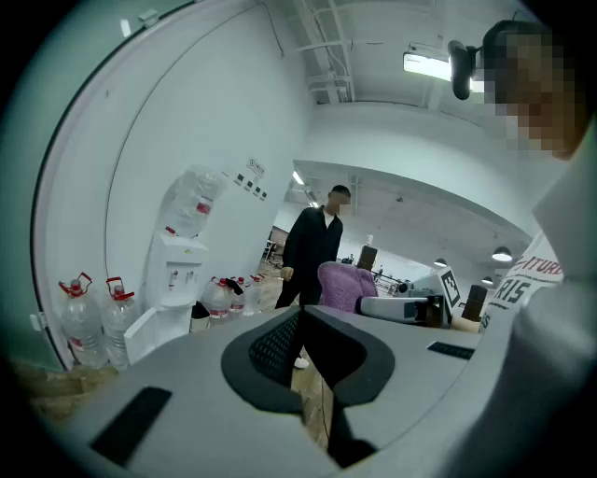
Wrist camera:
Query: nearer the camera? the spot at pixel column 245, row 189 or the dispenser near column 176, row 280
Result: I'd say the dispenser near column 176, row 280.
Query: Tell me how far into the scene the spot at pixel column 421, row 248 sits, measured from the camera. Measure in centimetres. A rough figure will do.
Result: Looks like 370 centimetres.
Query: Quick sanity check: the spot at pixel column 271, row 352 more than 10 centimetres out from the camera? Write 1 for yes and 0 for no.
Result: 0
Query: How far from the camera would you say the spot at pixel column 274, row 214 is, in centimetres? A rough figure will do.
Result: It's 178 centimetres away.
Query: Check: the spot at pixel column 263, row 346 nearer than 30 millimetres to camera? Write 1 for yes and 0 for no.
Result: 0
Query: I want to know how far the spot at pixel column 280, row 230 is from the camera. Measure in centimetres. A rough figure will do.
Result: That's 489 centimetres.
